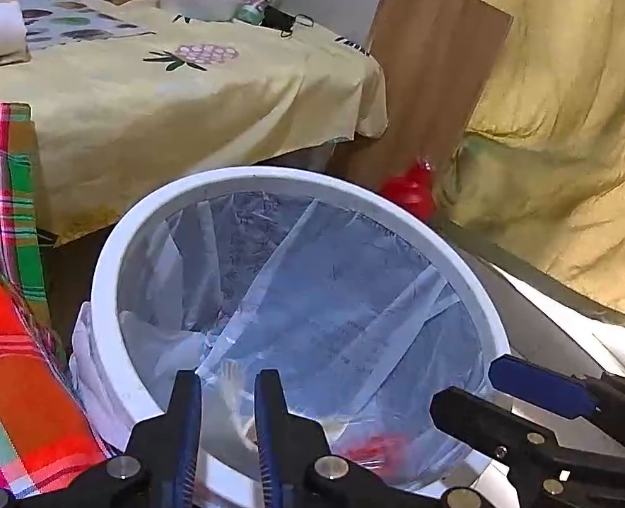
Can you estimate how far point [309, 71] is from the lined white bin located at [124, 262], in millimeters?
659 mm
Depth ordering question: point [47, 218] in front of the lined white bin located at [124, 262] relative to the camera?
no
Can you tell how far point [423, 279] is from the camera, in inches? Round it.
11 in
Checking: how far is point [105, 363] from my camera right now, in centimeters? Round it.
12 cm
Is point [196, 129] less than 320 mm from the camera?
no
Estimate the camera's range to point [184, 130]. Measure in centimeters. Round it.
56 cm
